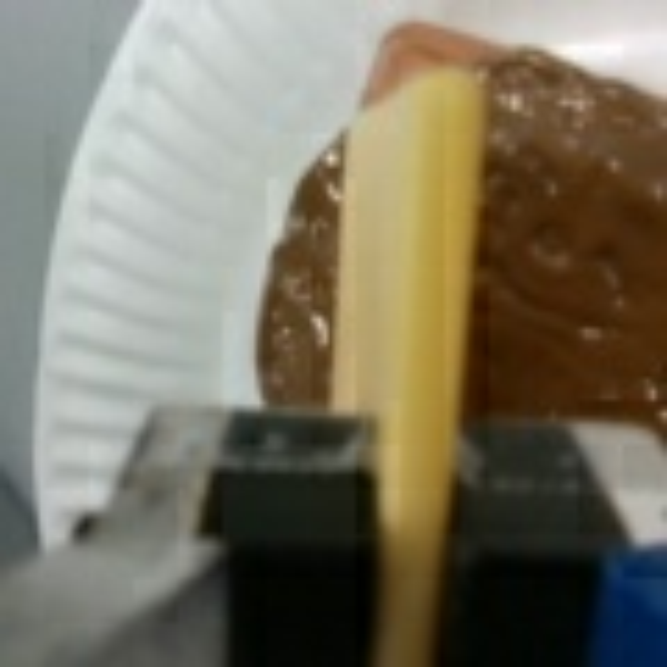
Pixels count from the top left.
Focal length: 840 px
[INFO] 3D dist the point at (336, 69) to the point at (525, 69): 40 mm
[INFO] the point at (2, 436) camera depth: 218 mm
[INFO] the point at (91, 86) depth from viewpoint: 184 mm
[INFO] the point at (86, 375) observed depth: 168 mm
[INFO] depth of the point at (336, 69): 134 mm
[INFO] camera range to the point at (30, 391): 209 mm
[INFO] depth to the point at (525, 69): 103 mm
